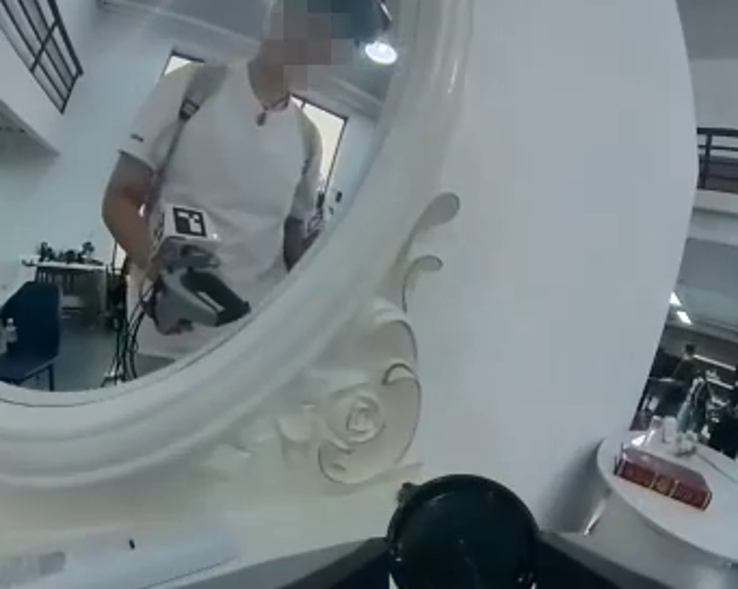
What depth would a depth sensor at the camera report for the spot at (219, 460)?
approximately 244 millimeters
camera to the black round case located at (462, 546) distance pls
approximately 74 millimeters
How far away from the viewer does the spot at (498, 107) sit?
approximately 364 millimeters
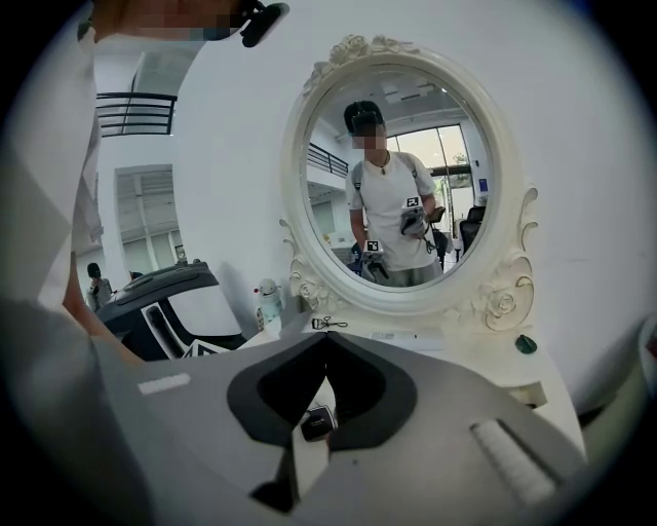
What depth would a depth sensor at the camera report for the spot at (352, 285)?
approximately 403 millimeters
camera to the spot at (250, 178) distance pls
approximately 493 millimeters
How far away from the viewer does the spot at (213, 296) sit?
approximately 615 millimeters
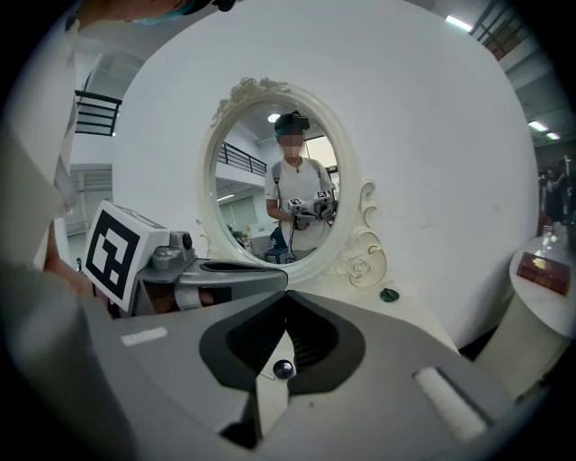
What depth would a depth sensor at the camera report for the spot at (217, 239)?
approximately 477 millimeters
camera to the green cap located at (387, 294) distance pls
approximately 311 millimeters
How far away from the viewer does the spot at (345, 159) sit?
approximately 313 millimeters
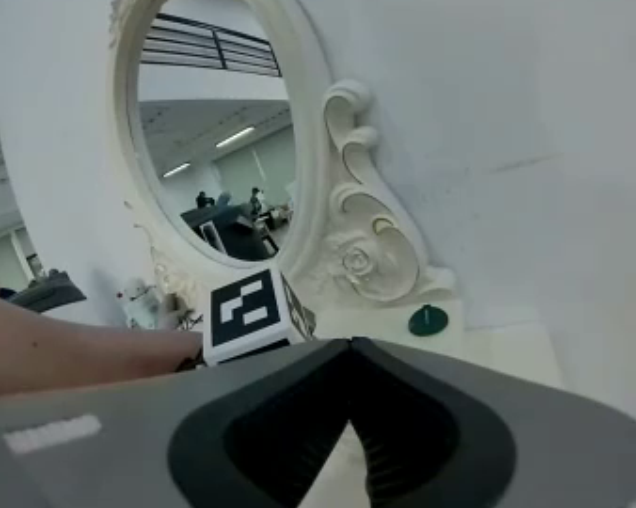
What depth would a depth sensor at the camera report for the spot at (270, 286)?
approximately 212 millimeters
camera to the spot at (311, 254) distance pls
approximately 453 millimeters
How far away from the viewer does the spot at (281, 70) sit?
approximately 336 millimeters
